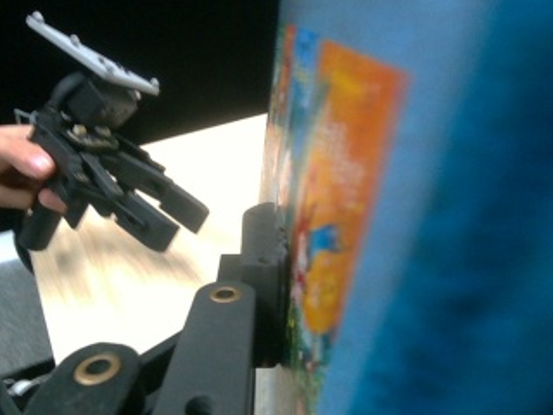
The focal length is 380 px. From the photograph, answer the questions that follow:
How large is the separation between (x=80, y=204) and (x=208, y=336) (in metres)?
0.225

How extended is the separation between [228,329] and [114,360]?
0.78 inches

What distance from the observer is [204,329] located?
67 millimetres

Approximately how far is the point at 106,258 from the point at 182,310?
4.17 inches

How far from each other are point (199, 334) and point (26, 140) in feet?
0.820

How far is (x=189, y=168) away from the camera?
19.30 inches

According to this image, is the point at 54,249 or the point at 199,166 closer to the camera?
the point at 54,249

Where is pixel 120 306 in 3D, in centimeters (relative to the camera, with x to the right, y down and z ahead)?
(-12.2, 7.8, 28.6)

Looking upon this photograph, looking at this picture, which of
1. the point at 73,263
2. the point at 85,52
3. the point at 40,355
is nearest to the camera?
the point at 85,52

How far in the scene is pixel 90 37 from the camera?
959 millimetres

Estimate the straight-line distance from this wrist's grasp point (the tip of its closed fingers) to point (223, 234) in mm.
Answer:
259

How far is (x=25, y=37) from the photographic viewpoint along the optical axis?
32.85 inches

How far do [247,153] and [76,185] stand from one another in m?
0.317

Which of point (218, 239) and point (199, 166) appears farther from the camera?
point (199, 166)

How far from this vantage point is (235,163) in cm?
49.9

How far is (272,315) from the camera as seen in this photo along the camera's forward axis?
90 millimetres

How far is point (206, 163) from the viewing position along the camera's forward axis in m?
0.503

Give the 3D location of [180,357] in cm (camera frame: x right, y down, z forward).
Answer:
(-1.6, 2.4, 6.0)

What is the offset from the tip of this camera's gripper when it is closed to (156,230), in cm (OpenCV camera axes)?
(-8.2, 0.9, 13.0)

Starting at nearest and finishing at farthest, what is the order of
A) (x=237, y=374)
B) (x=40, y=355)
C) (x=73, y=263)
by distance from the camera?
(x=237, y=374) < (x=73, y=263) < (x=40, y=355)

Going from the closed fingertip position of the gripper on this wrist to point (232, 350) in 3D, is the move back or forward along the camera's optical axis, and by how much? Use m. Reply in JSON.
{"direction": "back", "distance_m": 0.050}

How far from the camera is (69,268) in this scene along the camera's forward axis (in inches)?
12.84

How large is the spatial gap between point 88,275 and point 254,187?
0.202 meters

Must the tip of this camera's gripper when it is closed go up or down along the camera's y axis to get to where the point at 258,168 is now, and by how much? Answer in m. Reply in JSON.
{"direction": "up", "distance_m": 0.057}

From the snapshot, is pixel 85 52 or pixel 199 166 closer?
pixel 85 52

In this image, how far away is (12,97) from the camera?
0.878 metres

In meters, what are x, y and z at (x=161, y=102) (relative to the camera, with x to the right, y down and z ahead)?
(-0.357, -0.325, 1.147)
